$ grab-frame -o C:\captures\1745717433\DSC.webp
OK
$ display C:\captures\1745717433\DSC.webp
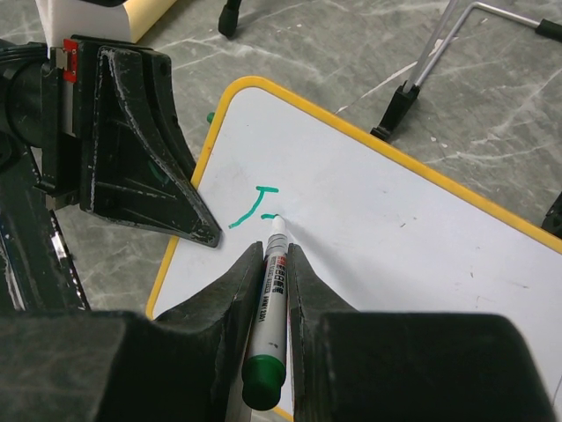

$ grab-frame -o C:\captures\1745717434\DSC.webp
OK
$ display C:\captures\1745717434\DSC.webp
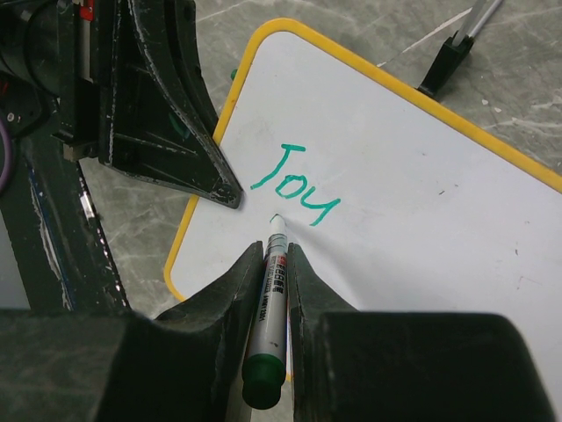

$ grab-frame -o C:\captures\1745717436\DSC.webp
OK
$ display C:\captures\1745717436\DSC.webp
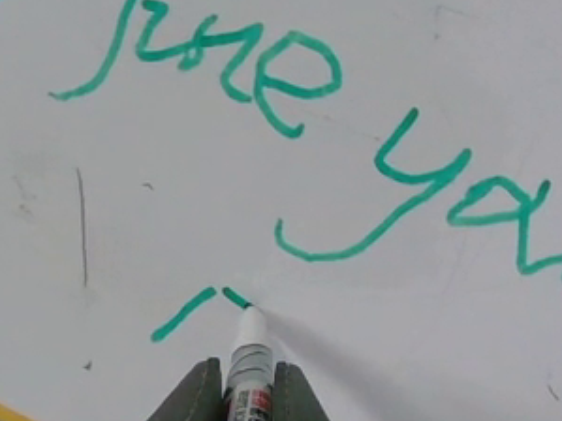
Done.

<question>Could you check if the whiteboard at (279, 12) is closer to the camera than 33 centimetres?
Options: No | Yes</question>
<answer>Yes</answer>
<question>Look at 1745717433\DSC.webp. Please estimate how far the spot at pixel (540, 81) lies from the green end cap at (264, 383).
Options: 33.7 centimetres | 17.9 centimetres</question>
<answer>33.7 centimetres</answer>
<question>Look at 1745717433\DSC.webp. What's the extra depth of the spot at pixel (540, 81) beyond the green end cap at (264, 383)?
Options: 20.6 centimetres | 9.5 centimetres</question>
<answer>20.6 centimetres</answer>
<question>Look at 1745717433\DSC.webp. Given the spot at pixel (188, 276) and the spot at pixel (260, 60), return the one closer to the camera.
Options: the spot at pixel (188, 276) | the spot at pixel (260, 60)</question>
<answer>the spot at pixel (188, 276)</answer>
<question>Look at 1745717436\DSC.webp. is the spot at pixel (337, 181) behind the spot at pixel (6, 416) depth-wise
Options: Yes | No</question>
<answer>No</answer>
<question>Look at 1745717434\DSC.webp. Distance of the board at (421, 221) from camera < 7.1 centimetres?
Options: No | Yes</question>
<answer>No</answer>
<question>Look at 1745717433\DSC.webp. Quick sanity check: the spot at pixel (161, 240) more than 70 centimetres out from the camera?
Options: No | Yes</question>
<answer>No</answer>
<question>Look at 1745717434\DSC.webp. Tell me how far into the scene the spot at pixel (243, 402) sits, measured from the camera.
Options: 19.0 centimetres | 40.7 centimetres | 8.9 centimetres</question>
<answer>8.9 centimetres</answer>
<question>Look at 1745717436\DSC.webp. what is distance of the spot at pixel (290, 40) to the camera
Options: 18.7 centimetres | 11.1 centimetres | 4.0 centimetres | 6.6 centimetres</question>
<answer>18.7 centimetres</answer>
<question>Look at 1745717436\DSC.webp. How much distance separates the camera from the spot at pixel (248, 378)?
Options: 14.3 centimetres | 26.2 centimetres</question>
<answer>14.3 centimetres</answer>
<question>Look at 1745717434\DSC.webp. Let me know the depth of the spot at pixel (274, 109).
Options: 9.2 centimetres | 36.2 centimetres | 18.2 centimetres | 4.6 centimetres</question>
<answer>18.2 centimetres</answer>
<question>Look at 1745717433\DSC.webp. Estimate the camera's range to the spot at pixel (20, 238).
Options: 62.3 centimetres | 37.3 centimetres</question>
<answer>37.3 centimetres</answer>
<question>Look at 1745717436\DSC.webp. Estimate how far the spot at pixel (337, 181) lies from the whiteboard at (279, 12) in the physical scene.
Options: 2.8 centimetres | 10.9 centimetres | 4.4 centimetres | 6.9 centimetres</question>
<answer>4.4 centimetres</answer>
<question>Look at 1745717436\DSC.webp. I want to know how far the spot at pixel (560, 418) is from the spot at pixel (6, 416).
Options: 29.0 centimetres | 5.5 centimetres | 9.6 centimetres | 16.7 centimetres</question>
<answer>16.7 centimetres</answer>
